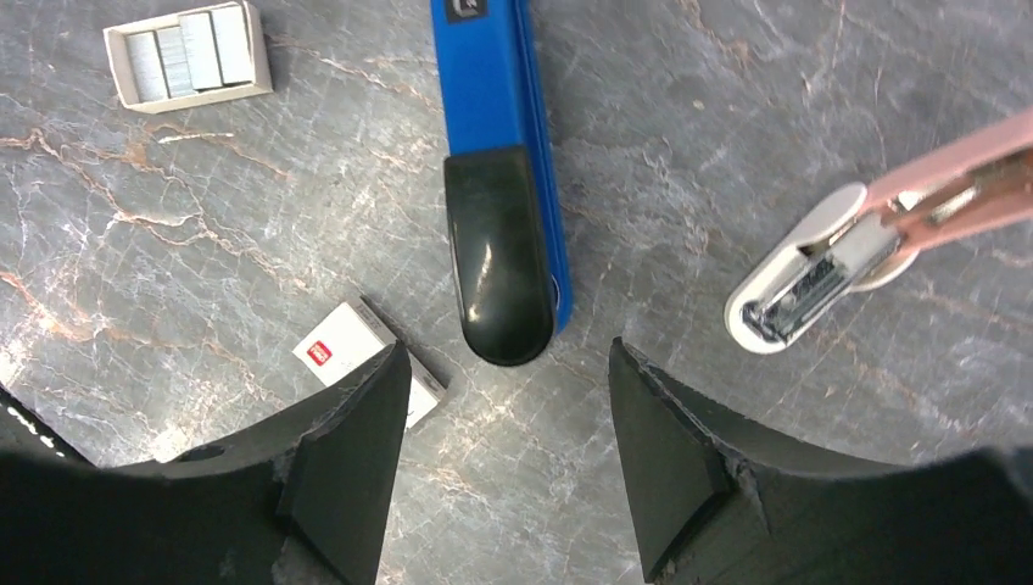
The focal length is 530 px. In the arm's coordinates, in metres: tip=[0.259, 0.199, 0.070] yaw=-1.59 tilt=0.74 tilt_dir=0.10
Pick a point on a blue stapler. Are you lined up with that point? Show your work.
Blue stapler: pixel (511, 268)
Going straight down, the gripper lands at: (509, 351)
Gap right in the picture ≈ 0.001 m
Gap up in the picture ≈ 0.024 m
Picture right, in the arm's axes = (cos(yaw), sin(yaw)) = (cos(-1.59), sin(-1.59)) = (-0.019, -1.000)
Picture up, in the arm's axes = (-sin(yaw), cos(yaw)) = (1.000, -0.019)
Move = gap right · picture right + gap up · picture up = 0.001 · (-0.019, -1.000) + 0.024 · (1.000, -0.019) = (0.024, -0.001) m
Goal = tip + move = (0.259, 0.199) + (0.024, -0.001) = (0.283, 0.198) m
Length of the move = √(0.024² + (-0.001)²) = 0.024 m
Lined up (within 0.02 m)? 0.024 ≥ 0.02, so no
